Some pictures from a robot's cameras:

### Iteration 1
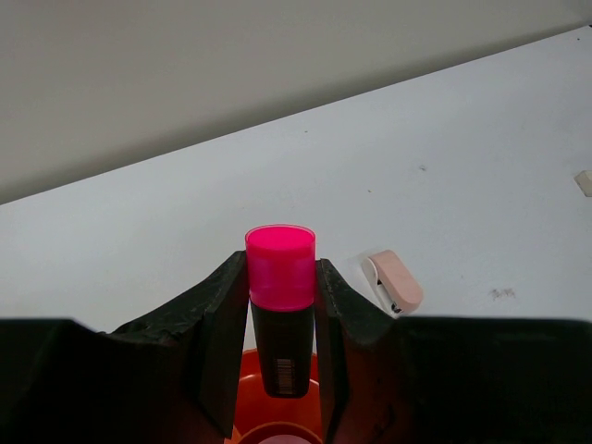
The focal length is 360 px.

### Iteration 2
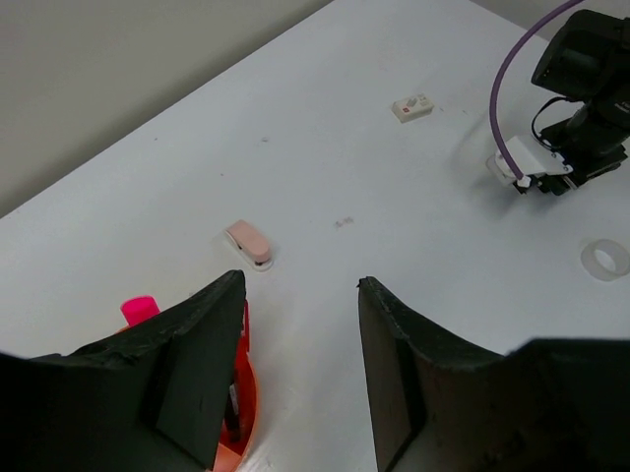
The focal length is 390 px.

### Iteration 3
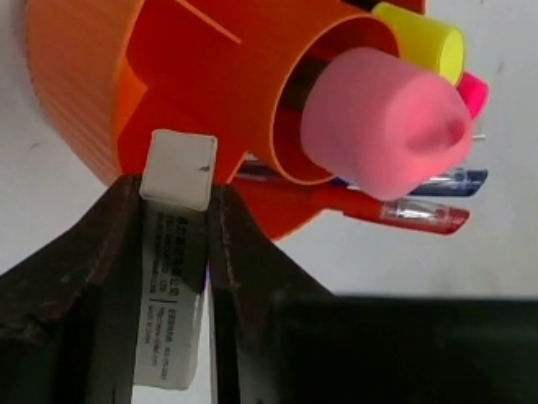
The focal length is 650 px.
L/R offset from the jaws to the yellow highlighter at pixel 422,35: right 8 cm
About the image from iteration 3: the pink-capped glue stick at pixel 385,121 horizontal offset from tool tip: right 6 cm
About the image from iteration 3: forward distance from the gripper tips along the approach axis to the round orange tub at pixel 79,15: 7 cm
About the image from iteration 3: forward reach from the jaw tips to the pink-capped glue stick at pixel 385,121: 3 cm
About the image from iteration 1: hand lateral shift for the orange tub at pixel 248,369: left 2 cm
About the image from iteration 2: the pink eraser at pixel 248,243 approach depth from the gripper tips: 19 cm
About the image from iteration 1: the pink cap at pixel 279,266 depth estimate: 13 cm
